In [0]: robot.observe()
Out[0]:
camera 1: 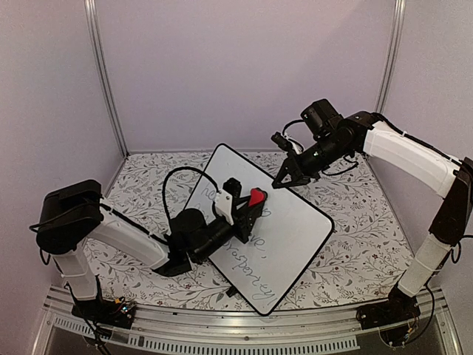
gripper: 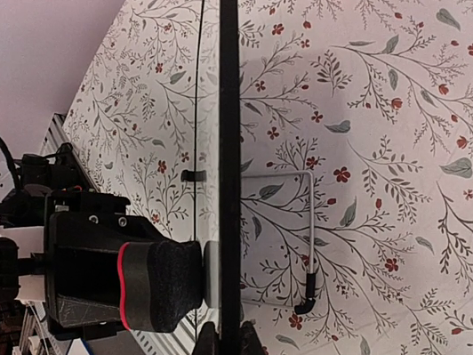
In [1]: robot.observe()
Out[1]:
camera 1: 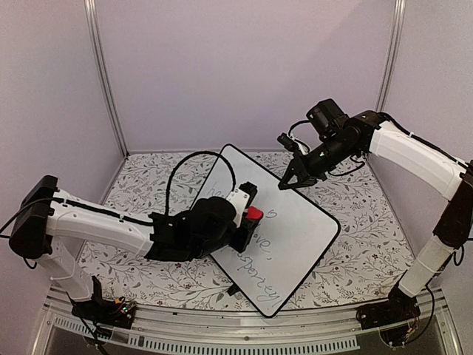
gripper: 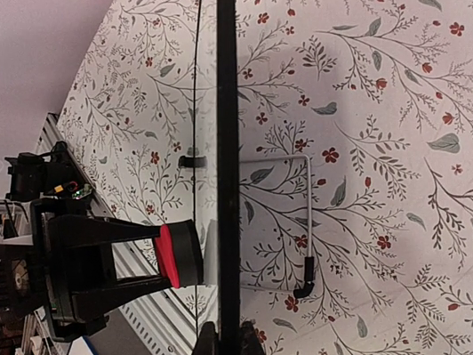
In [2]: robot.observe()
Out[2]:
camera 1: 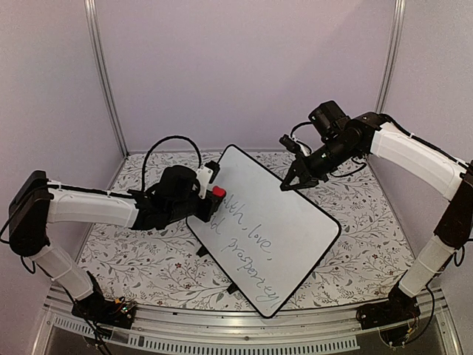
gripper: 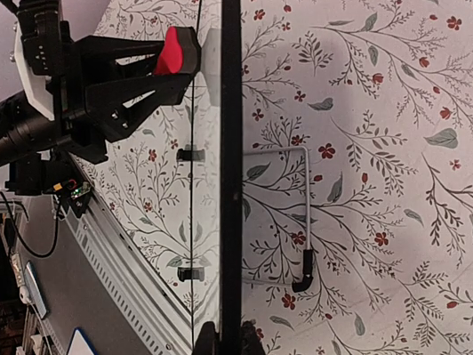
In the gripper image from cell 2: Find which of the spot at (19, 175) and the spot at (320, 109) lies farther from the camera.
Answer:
The spot at (19, 175)
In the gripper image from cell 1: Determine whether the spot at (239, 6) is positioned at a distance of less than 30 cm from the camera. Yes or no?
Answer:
No
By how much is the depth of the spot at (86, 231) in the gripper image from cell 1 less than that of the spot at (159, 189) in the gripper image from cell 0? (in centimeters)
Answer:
25.8 cm
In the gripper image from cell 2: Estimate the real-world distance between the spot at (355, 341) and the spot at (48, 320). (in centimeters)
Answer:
76.8 cm
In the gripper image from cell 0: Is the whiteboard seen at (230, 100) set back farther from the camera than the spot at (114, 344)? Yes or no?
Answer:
No
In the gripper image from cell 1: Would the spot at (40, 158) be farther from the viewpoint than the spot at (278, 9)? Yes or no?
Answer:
Yes
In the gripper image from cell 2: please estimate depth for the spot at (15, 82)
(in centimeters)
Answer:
54.7 cm
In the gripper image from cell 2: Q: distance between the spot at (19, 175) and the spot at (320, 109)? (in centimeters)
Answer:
49.1 cm
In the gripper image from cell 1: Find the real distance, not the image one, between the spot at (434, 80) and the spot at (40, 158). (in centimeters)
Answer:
60.9 cm
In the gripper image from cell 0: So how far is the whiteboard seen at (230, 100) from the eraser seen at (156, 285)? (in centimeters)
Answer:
7.6 cm
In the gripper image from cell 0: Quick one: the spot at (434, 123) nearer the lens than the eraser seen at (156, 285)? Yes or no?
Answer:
No
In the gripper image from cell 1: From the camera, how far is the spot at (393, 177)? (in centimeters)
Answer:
27.1 cm
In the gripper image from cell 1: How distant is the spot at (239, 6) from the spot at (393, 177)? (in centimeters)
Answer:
29.7 cm
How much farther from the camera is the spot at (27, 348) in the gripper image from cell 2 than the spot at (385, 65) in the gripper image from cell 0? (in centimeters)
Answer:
44.6 cm
